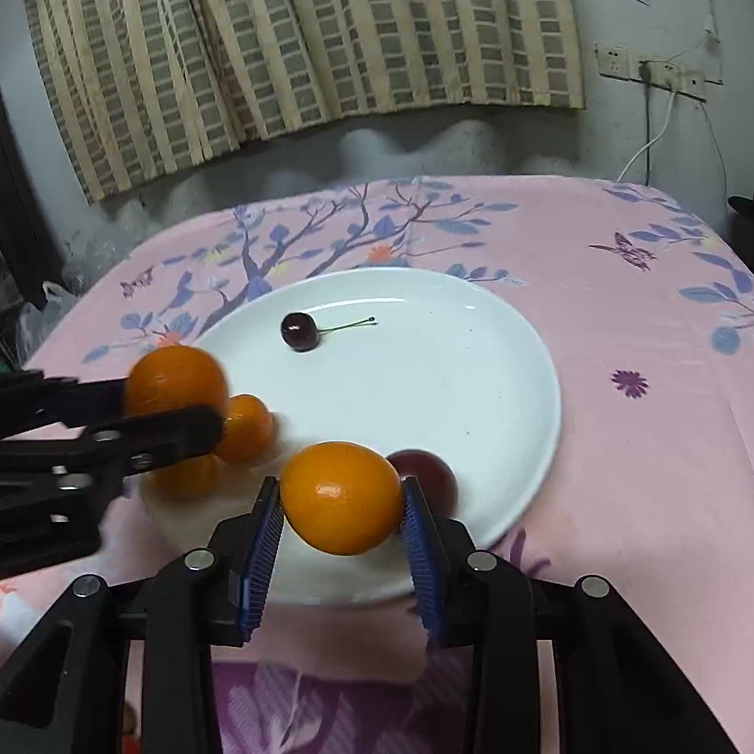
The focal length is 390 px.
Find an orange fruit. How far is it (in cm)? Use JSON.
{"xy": [341, 499], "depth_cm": 9.9}
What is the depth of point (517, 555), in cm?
15.6
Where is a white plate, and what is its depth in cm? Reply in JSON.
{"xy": [453, 377], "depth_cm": 23.7}
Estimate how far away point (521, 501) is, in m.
0.142
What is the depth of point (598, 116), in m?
0.598
